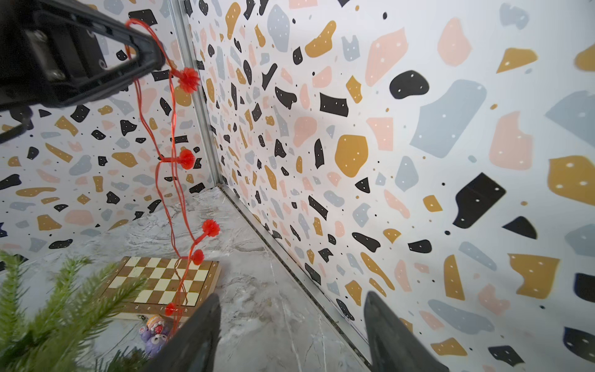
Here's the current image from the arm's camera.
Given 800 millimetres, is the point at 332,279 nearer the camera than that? yes
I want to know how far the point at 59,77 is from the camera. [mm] 146 millimetres
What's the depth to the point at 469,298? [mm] 239 millimetres
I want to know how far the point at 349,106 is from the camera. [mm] 278 millimetres
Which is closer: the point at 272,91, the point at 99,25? the point at 99,25
